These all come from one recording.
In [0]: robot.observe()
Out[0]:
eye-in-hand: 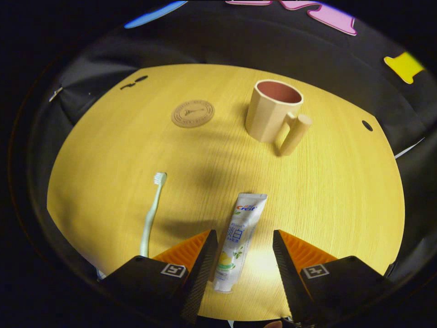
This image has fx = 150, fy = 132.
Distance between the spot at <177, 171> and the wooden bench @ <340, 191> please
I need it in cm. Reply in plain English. It comes to 28.8 cm.
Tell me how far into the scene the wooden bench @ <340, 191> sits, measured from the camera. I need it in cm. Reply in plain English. The camera is 19.3 cm from the wooden bench @ <340, 191>.
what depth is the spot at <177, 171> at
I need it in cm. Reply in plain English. About 22.5 cm from the camera.
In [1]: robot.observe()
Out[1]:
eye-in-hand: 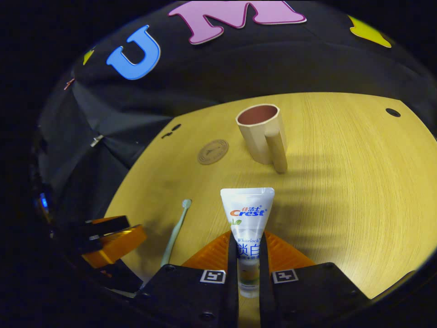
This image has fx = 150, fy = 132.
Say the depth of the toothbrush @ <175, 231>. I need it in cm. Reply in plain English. Approximately 24.9 cm.
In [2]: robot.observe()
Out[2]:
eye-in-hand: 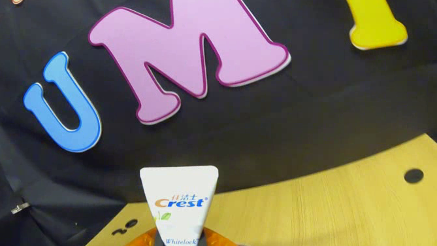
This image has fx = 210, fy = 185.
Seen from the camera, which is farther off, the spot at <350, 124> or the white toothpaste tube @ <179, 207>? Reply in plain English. The spot at <350, 124> is the more distant one.
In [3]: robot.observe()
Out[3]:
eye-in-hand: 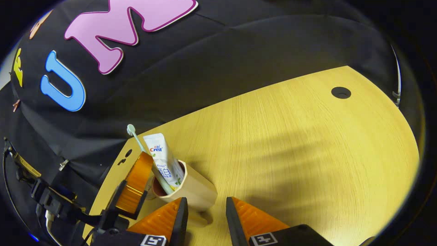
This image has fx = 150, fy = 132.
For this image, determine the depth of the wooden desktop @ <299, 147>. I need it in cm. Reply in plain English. About 24.0 cm from the camera.
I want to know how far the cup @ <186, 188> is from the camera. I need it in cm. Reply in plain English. It's about 19.4 cm away.
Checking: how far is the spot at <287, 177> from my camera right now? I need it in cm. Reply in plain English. Around 20.7 cm.
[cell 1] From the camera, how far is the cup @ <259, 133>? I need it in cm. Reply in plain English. Depth: 21.0 cm.
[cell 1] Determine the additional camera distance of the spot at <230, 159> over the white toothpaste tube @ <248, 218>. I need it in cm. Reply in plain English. About 21.5 cm further away.
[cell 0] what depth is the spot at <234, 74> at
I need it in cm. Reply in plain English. Around 38.9 cm.
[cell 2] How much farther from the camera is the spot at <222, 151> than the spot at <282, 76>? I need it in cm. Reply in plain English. I'd say 11.9 cm.
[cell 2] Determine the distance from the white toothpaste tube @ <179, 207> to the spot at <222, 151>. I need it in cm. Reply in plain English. My estimate is 40.8 cm.
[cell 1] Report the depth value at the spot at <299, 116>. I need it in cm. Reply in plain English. I'd say 32.7 cm.
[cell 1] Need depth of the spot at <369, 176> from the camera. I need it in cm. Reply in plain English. Maybe 14.0 cm.
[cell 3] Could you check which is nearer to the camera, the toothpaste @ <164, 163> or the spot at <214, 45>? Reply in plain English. Looks like the toothpaste @ <164, 163>.
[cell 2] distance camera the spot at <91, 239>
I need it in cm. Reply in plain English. Somewhere near 73.8 cm.
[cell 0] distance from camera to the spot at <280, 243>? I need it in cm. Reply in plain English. 10.1 cm or so.
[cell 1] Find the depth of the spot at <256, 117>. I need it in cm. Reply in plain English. Estimated at 25.9 cm.
